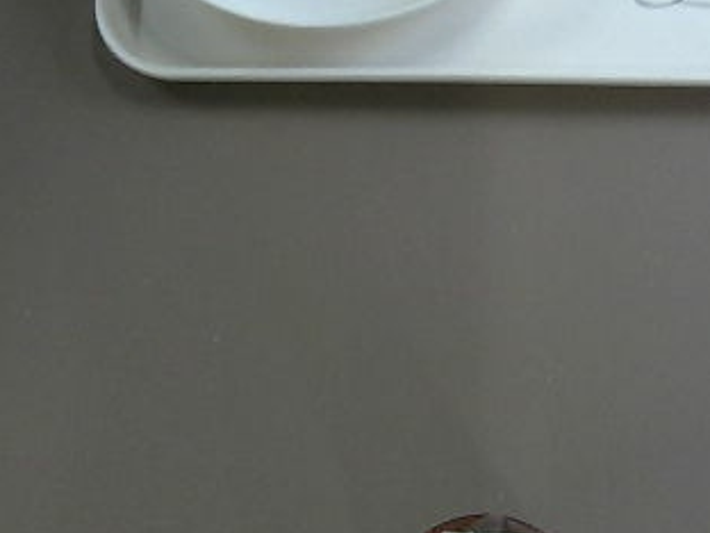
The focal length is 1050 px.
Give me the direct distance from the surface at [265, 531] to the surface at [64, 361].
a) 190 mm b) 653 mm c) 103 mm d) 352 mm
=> c)
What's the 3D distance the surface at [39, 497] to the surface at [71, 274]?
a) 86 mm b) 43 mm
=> a)
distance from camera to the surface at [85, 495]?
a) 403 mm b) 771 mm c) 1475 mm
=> a)
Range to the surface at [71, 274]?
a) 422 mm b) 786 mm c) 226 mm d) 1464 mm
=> a)
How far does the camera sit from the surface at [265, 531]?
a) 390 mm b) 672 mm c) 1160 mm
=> a)
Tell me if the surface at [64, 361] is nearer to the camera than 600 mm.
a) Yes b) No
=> a)
